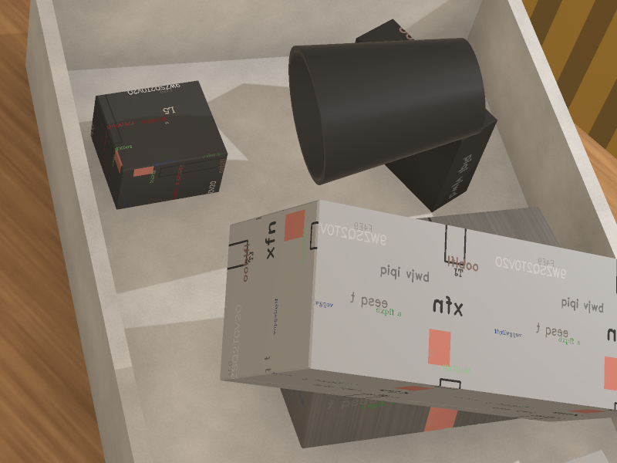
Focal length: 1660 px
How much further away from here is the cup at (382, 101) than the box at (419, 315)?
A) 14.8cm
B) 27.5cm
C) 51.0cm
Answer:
A
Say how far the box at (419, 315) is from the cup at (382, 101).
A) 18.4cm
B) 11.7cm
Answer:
A
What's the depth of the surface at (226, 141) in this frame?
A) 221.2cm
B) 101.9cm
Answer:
B
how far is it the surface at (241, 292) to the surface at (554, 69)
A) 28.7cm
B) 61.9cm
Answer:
B
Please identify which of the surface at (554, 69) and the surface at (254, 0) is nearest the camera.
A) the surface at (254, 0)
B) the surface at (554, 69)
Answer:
A
